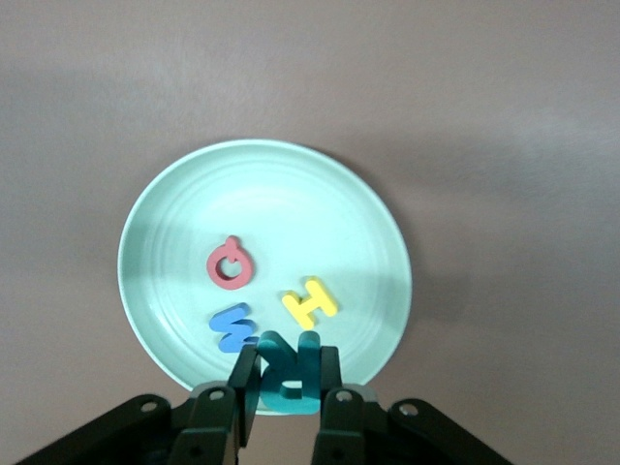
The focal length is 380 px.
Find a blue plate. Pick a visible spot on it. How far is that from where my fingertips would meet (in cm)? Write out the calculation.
Where the fingertips would meet: at (289, 378), depth ≈ 16.4 cm
Blue plate: at (304, 217), depth ≈ 25.9 cm
Forward = object depth − fingertip depth = 25.9 − 16.4 = 9.5 cm
Right of the fingertips ≈ 0.5 cm
Down from the fingertips ≈ -7.5 cm
Straight-line distance = √(forward² + right² + down²) = √(9.5² + 0.5² + (-7.5)²) = 12.1 cm
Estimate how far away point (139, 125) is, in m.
0.256
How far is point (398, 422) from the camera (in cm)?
10.5
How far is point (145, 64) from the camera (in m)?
0.244
